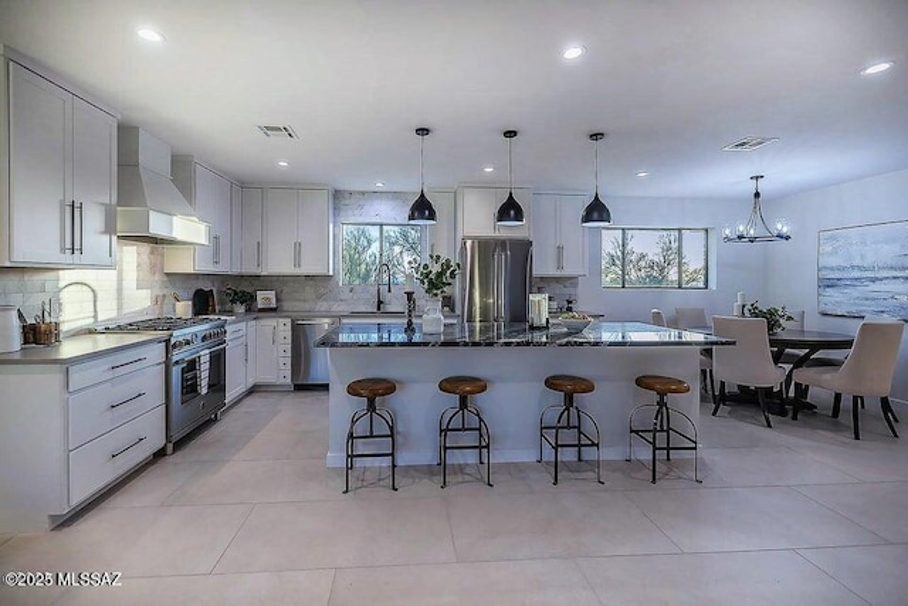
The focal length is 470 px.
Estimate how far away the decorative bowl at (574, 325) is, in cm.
411.3
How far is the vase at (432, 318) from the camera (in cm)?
332.6
